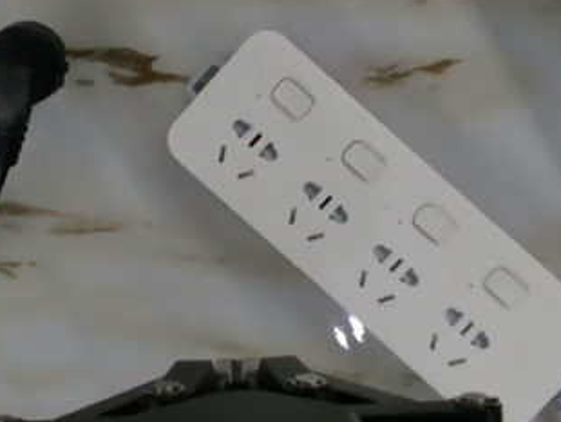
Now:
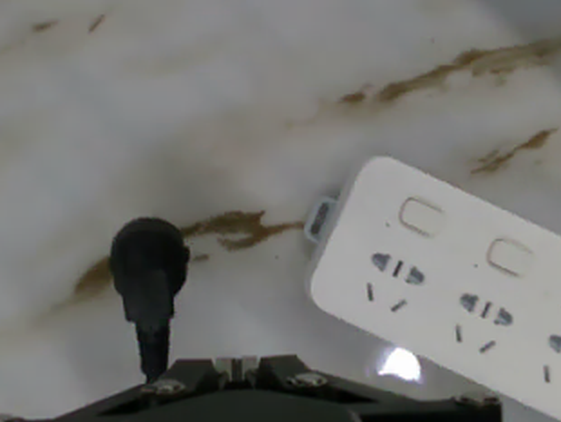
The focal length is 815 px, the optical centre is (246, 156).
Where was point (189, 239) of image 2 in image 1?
[74, 59]
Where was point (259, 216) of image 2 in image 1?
[152, 60]
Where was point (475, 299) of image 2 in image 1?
[318, 190]
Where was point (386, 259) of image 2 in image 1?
[246, 128]
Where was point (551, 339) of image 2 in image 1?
[377, 248]
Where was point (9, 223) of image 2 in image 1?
out of view
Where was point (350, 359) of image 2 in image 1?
[195, 218]
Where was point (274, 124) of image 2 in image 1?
out of view
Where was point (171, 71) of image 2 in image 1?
out of view
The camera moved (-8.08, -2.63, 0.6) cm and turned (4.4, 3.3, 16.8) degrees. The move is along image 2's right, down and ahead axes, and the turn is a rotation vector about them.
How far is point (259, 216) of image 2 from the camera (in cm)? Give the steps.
Same point in image 1: (152, 60)
Lens distortion: small
With the camera's turn undone = (152, 60) rotated by (-4.4, -3.3, -16.8) degrees = (90, 160)
Shift in x = 90 - 259 = -169 px
Pixels from centre = 90 - 246 = -156 px
Depth = (focal length * move right - pixels from centre * move ahead) / shift = (815 * (-8.08) - (-156) * 0.6) / (-169) = (-6585.2 - (-93.6)) / (-169) = -6491.6 / (-169) = 38.4 cm
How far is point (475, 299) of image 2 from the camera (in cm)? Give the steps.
Same point in image 1: (318, 190)
Lens distortion: small
With the camera's turn undone = (318, 190) rotated by (-4.4, -3.3, -16.8) degrees = (288, 236)
Shift in x = 288 - 475 = -187 px
Pixels from centre = 288 - 246 = 42 px
Depth = (focal length * move right - pixels from centre * move ahead) / shift = (815 * (-8.08) - 42 * 0.6) / (-187) = (-6585.2 - 25.2) / (-187) = -6610.4 / (-187) = 35.3 cm
